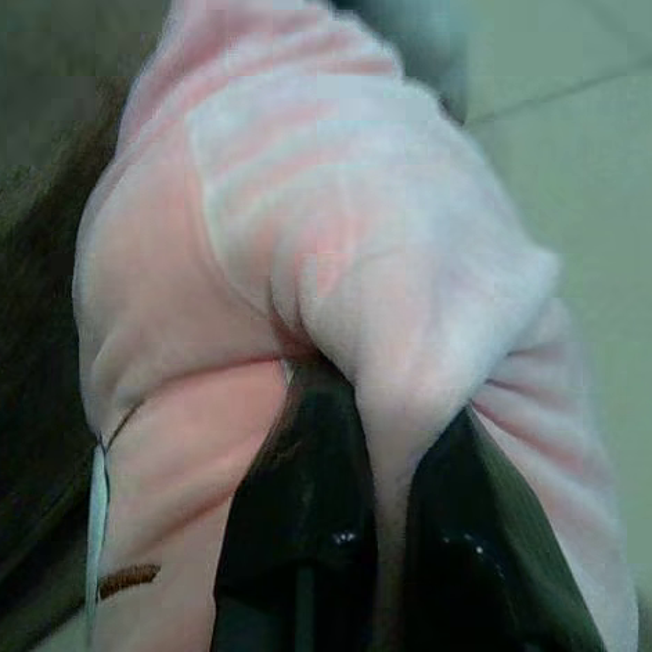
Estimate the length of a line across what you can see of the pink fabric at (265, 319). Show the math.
Physical size ≈ 10.3 cm
Endpoints: (78, 319), (569, 319)
Size in the image = 569 − 78 = 491 px
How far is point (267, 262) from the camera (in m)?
0.098
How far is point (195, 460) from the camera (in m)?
0.097
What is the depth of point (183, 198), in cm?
11.2
